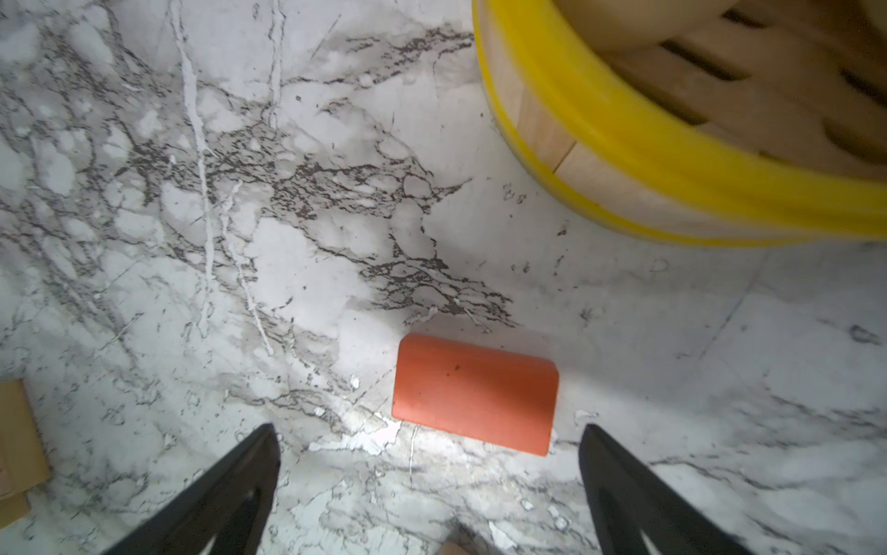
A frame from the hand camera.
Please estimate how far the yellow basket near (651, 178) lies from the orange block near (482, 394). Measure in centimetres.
Approximately 8.5 cm.
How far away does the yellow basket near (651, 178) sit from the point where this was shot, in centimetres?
It's about 6.3 cm away.
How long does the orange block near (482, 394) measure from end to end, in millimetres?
59 mm or so.
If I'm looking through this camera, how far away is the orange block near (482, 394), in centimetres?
Looks like 11.6 cm.
